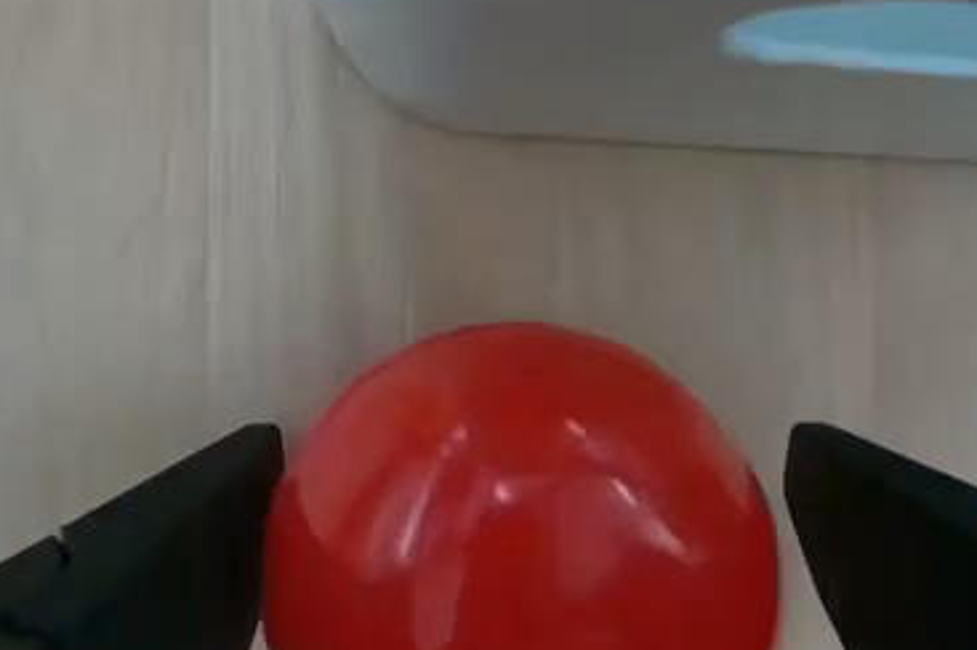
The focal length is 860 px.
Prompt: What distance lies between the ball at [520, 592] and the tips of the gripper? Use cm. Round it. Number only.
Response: 3

